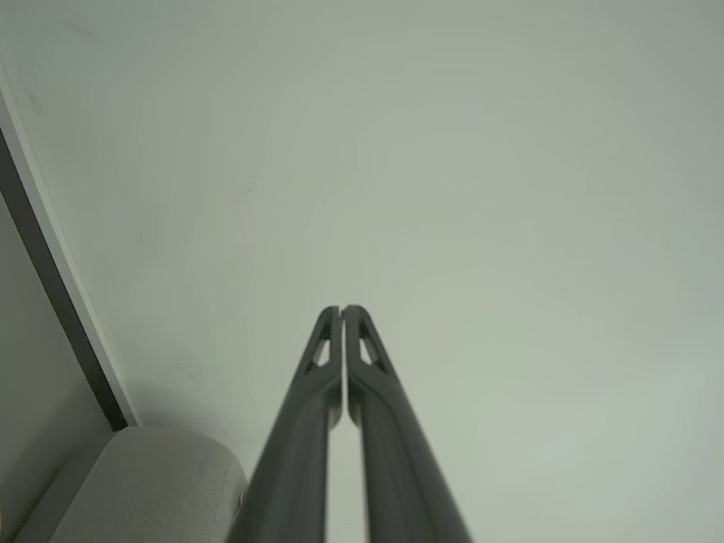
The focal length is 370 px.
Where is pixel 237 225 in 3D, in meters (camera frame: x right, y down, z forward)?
(-0.193, -0.071, 0.561)

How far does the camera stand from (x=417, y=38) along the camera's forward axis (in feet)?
1.514

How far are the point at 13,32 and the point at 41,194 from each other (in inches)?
8.37

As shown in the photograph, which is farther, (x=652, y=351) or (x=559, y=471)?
(x=559, y=471)

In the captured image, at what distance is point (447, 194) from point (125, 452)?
69.0cm

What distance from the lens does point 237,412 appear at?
76.9 centimetres

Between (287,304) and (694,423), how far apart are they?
93.0cm

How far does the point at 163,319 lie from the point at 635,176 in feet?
2.618

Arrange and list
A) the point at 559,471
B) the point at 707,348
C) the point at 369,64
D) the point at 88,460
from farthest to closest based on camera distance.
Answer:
the point at 559,471 > the point at 707,348 > the point at 88,460 > the point at 369,64

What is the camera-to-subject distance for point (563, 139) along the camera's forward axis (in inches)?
20.95

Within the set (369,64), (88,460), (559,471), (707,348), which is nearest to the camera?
(369,64)

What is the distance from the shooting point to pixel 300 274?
0.610 meters

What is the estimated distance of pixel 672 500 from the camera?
3.188 ft

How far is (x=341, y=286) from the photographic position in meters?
0.627

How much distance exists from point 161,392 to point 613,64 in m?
0.939

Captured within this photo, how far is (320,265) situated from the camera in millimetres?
604

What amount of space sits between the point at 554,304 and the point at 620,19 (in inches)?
16.46

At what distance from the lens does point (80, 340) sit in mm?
647

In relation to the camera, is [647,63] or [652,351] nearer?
[647,63]

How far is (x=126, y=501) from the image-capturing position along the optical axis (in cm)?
51.8

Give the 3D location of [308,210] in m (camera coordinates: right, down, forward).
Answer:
(-0.082, -0.093, 0.557)

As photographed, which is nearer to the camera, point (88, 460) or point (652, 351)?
point (88, 460)

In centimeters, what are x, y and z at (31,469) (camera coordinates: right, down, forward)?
(-55.6, 33.3, 54.2)
